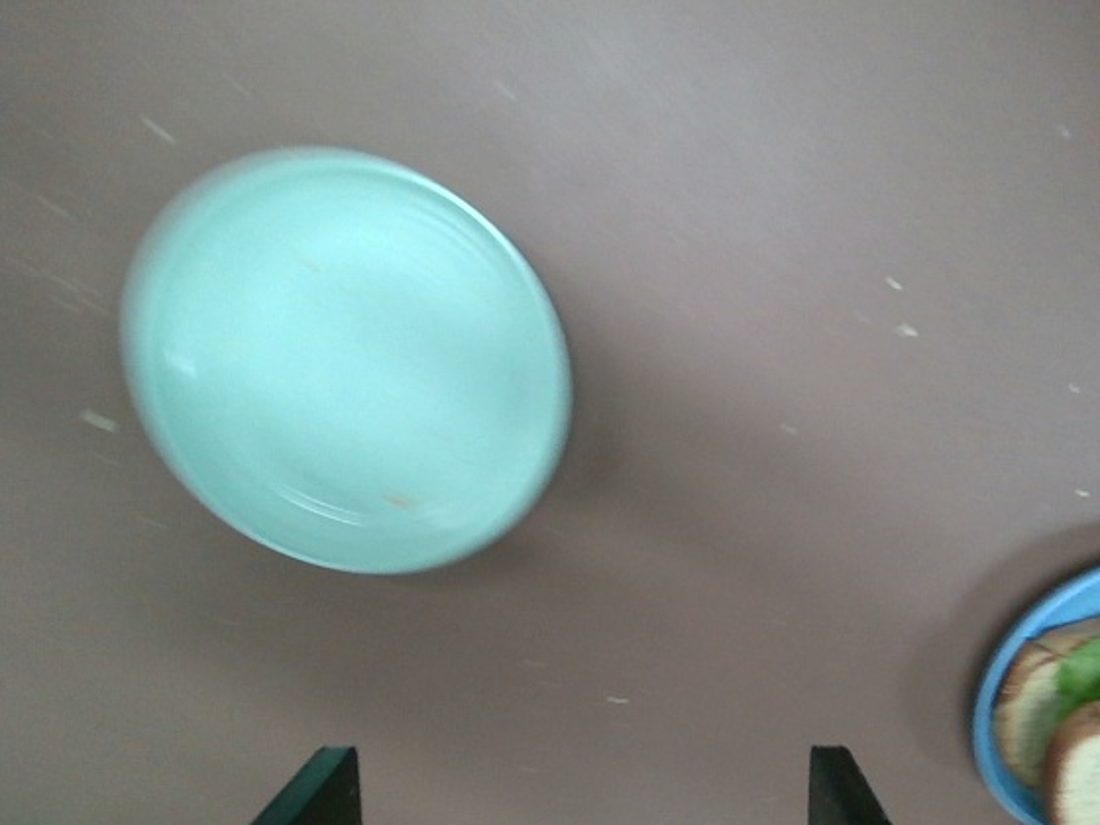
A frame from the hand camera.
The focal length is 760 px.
Question: If you stood in front of the camera looking at it, would the blue plate at [346, 356] be on your right?
Answer: yes

Question: Going by the picture, should the blue plate at [346, 356] be shifted left or right to make it more off-centre?
Answer: left

